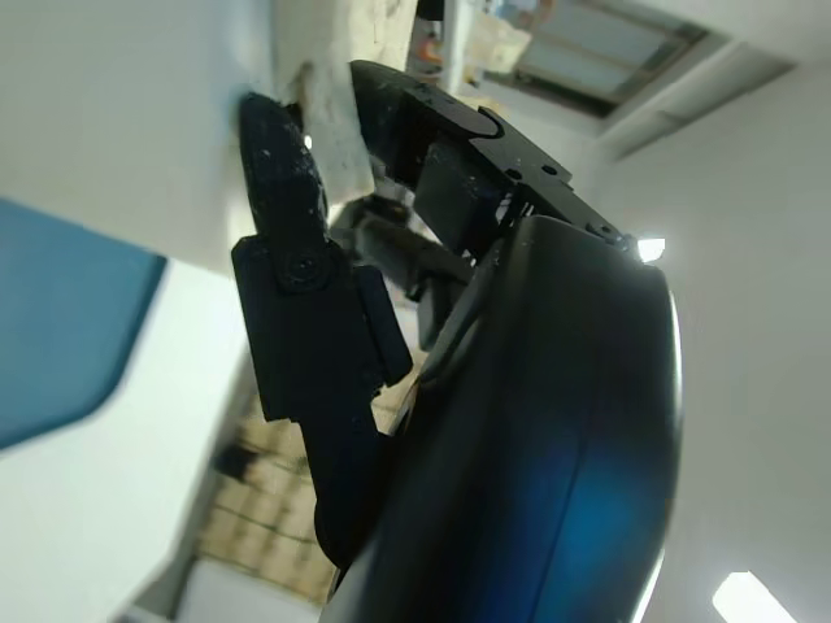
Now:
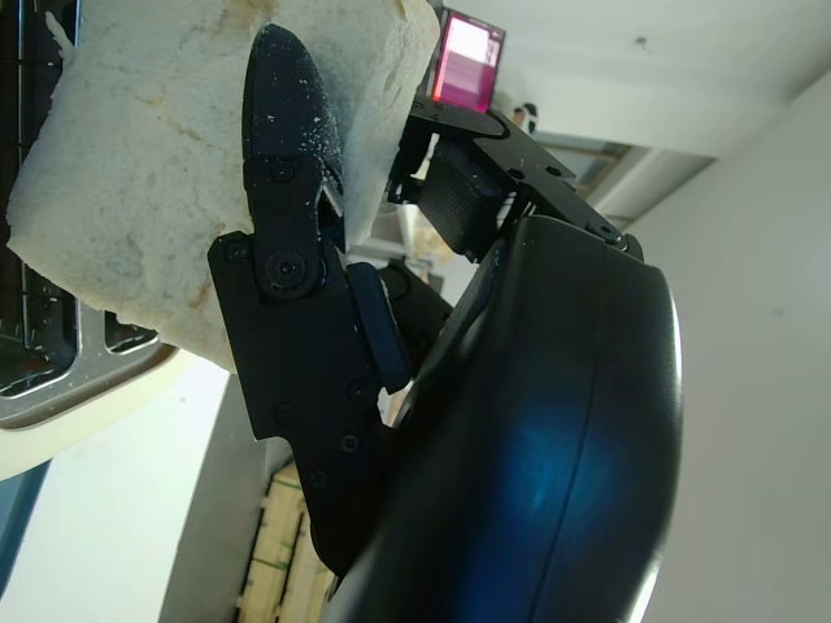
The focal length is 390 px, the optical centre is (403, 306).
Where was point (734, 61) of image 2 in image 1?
out of view
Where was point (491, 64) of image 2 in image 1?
out of view
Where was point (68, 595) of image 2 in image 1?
[164, 399]
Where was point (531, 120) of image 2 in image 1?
out of view
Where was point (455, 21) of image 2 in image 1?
out of view
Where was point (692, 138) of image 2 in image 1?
[778, 36]
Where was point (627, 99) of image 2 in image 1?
out of view
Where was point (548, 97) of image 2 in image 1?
out of view
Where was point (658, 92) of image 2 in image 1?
out of view
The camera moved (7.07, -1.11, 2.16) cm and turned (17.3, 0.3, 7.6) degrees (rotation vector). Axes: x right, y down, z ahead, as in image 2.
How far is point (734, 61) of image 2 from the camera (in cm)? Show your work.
Same point in image 1: out of view, so can't triangulate
Depth: about 233.5 cm
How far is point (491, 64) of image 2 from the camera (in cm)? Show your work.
Same point in image 1: out of view, so can't triangulate
Depth: about 147.1 cm
